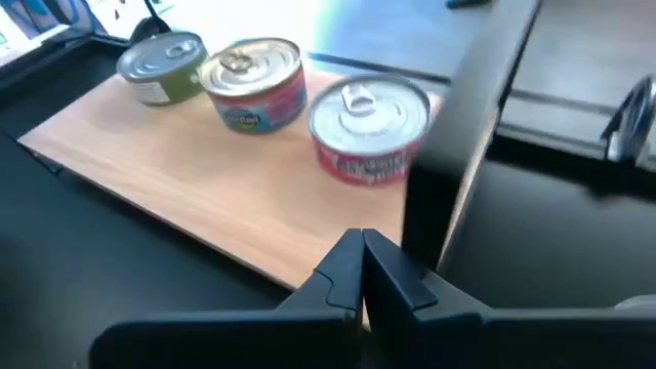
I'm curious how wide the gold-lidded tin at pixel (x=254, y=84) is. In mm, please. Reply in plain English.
A gripper closing on the gold-lidded tin at pixel (x=254, y=84) needs an opening of about 76 mm.

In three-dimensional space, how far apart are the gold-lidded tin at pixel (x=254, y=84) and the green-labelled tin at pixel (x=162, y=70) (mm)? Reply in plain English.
The direct distance between the gold-lidded tin at pixel (x=254, y=84) and the green-labelled tin at pixel (x=162, y=70) works out to 113 mm.

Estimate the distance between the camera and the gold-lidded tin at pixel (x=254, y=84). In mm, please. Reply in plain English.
The camera sees the gold-lidded tin at pixel (x=254, y=84) at a depth of 253 mm.

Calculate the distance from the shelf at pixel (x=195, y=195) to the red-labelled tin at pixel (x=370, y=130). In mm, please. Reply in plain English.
The shelf at pixel (x=195, y=195) and the red-labelled tin at pixel (x=370, y=130) sit about 137 mm from each other.

